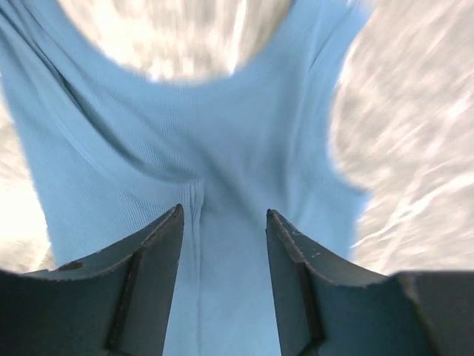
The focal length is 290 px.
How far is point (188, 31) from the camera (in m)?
0.204
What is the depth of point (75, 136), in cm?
19.1
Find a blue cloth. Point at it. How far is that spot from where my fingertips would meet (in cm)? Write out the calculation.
Where the fingertips would meet: pixel (224, 214), depth ≈ 14.9 cm
Blue cloth: pixel (121, 146), depth ≈ 20.3 cm
Ahead = object depth − fingertip depth = 20.3 − 14.9 = 5.4 cm
Right of the fingertips ≈ -7.5 cm
Down from the fingertips ≈ -4.1 cm
Distance = √(ahead² + right² + down²) = √(5.4² + (-7.5)² + (-4.1)²) = 10.1 cm
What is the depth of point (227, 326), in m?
0.267
